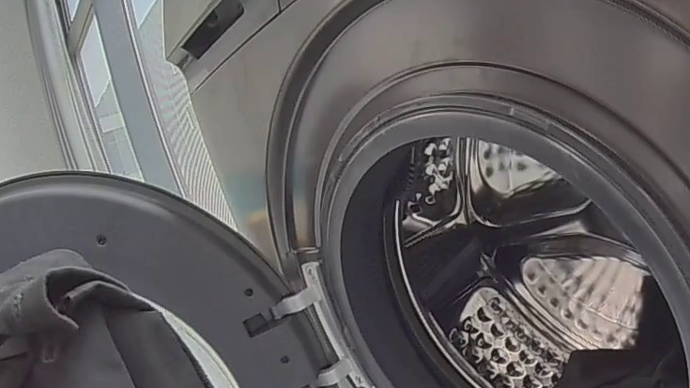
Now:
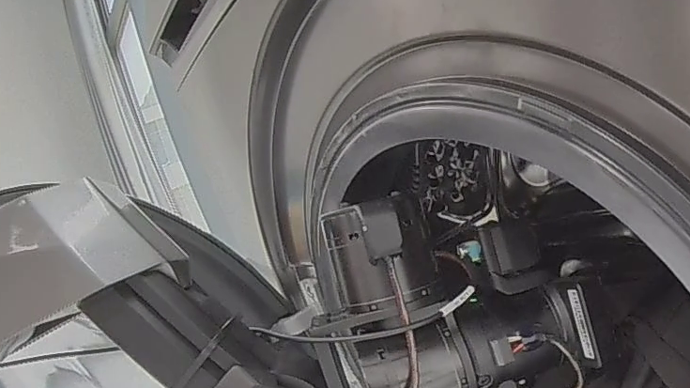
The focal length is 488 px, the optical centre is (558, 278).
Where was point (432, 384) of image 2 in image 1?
moved
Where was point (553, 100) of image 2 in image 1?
[534, 110]
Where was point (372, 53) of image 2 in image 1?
[392, 71]
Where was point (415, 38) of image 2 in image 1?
[429, 62]
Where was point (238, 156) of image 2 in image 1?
[253, 155]
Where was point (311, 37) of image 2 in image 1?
[338, 56]
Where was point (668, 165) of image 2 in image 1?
[612, 153]
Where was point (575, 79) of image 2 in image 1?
[549, 95]
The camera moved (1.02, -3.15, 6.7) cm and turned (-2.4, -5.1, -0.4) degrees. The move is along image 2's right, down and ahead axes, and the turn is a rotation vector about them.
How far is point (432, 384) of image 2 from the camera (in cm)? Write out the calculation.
Match in image 1: it moved, so can't triangulate
Estimated depth ≈ 24.2 cm
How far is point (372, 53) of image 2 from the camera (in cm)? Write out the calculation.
Match in image 1: (392, 71)
Lens distortion: too large to triangulate
Estimated depth ≈ 19.4 cm
